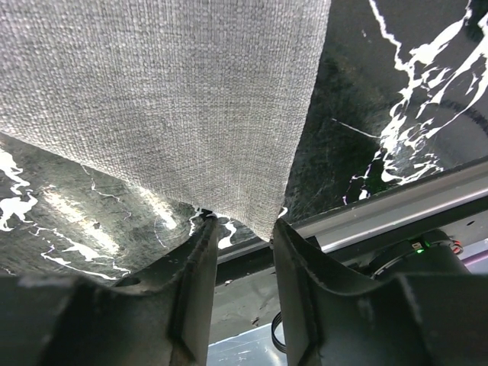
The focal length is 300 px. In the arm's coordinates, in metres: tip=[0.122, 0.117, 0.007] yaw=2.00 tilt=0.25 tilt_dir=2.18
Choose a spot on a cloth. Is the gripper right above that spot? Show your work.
Cloth: pixel (178, 97)
Spot straight below the gripper: (243, 225)
Error right in the picture ≈ -0.020 m
Error up in the picture ≈ 0.075 m
Picture right, in the arm's axes = (cos(yaw), sin(yaw)) = (cos(2.00), sin(2.00)) = (-0.416, 0.909)
Picture up, in the arm's axes = (-sin(yaw), cos(yaw)) = (-0.909, -0.416)
Move = error right × picture right + error up × picture up = -0.020 × (-0.416, 0.909) + 0.075 × (-0.909, -0.416) = (-0.060, -0.049) m
Target = tip + move = (0.122, 0.117) + (-0.060, -0.049) = (0.062, 0.068) m
Length of the move = √((-0.060)² + (-0.049)²) = 0.077 m
Lined up (within 0.02 m)? 0.077 ≥ 0.02, so no
